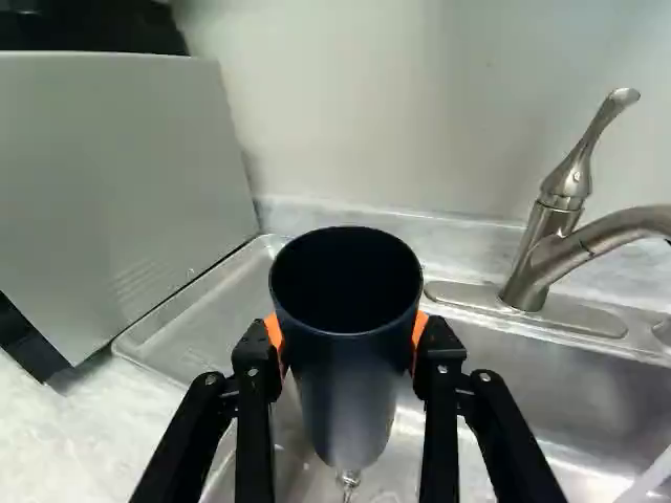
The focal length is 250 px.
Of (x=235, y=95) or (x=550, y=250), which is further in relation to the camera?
(x=235, y=95)

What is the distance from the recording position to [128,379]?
29.3cm

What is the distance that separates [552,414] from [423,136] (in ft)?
1.521

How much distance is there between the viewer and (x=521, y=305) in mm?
340

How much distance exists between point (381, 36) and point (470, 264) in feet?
1.228

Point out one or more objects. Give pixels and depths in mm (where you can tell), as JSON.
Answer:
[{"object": "metal tray", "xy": [194, 319], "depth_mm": 384}, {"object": "dark cup", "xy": [346, 402]}]

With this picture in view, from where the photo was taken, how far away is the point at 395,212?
45.2cm

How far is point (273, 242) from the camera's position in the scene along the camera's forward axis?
1.781 feet

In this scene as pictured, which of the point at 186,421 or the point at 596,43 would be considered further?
the point at 596,43

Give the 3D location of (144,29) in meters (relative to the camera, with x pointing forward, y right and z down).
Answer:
(0.304, -0.252, -0.293)

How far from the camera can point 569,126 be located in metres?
0.323

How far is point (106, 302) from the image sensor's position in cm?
29.6

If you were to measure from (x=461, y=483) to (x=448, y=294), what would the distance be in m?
0.279

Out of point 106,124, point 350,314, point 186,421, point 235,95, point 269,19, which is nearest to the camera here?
point 186,421

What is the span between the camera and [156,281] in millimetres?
349

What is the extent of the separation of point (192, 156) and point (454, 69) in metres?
0.387

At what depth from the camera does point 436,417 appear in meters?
0.101

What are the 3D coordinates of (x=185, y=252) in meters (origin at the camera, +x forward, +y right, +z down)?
(0.380, -0.241, -0.015)
